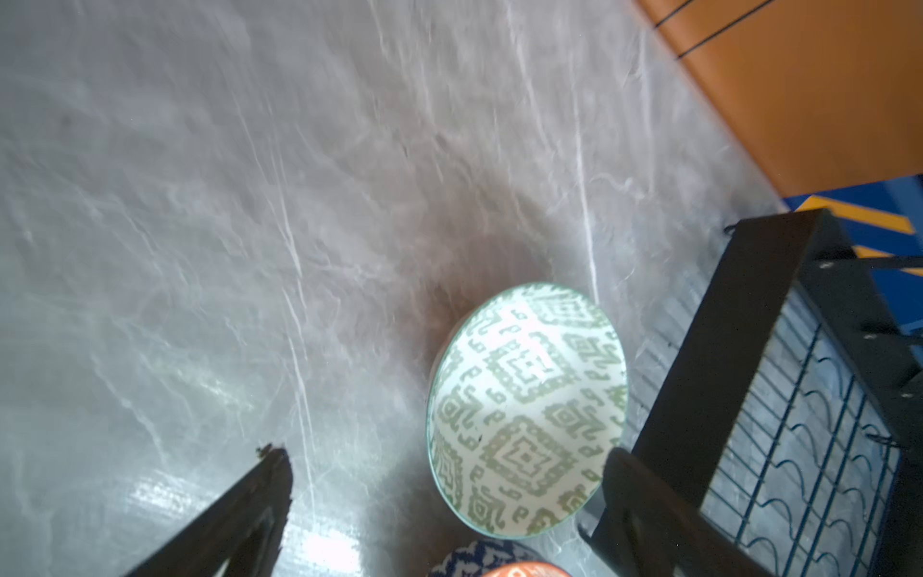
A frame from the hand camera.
Suppose a sheet of paper hides the photo's right half. Would most of the dish rack seen at x=739, y=309 be hidden?
Yes.
With x increasing rightward, is the step dx from the image centre to the dish rack seen at x=739, y=309 positive?
Yes.
